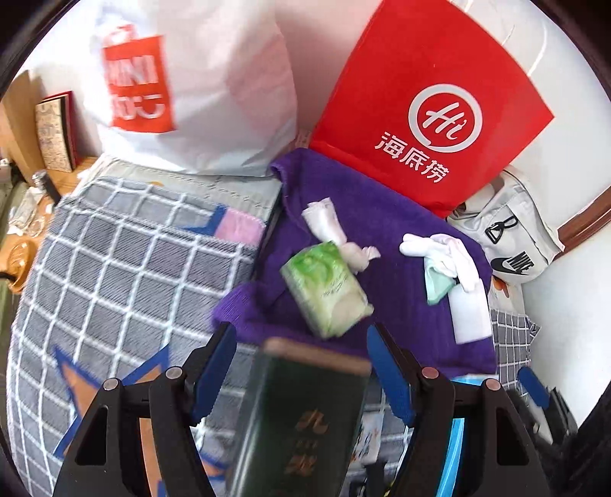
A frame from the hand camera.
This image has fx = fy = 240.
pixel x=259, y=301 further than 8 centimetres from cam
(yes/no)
Yes.
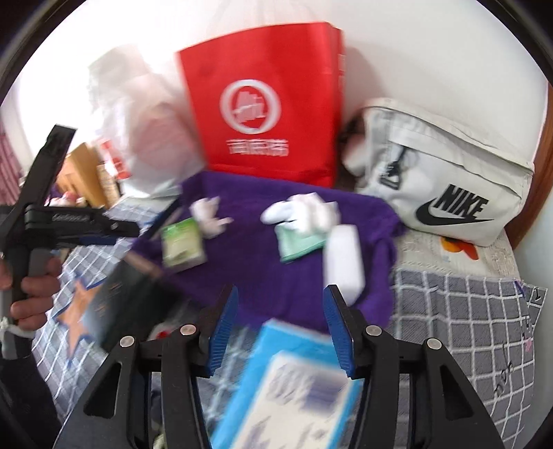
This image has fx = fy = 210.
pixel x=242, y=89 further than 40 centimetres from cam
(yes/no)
No.
